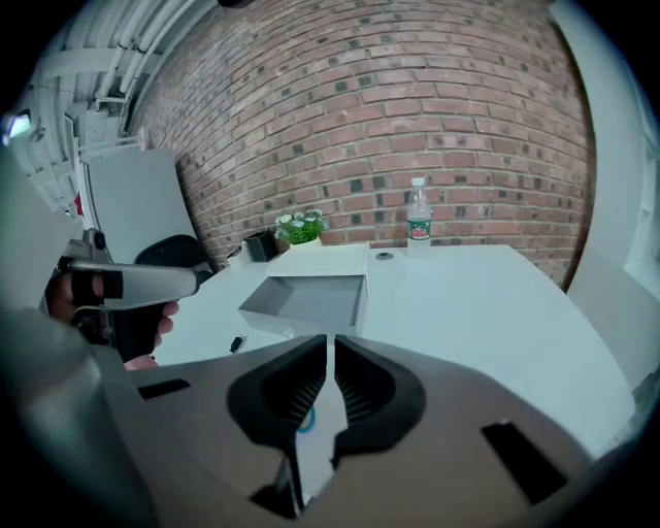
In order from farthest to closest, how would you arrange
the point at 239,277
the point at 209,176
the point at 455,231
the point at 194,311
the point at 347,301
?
the point at 209,176
the point at 239,277
the point at 455,231
the point at 194,311
the point at 347,301

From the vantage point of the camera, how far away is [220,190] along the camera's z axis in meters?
0.66

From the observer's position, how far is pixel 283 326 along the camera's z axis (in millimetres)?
252

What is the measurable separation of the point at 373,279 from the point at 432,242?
30.9 centimetres

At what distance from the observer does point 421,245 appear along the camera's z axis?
40.6cm

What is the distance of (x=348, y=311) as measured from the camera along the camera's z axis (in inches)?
11.63

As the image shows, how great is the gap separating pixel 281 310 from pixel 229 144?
759 millimetres

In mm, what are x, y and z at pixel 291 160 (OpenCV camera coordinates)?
(-150, -376, 513)

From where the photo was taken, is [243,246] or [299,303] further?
[243,246]

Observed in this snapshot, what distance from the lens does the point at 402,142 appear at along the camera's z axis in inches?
15.48

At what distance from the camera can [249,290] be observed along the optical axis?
1.489 ft

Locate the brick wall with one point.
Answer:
(413,104)

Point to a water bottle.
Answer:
(419, 217)

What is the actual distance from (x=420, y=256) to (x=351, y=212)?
279 millimetres

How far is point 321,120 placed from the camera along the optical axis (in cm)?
42.1

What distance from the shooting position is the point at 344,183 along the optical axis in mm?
506

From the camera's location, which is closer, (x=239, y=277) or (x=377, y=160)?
(x=377, y=160)

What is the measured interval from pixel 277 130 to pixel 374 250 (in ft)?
1.91

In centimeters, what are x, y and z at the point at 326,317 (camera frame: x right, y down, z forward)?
(-1.0, 11.0, 29.5)
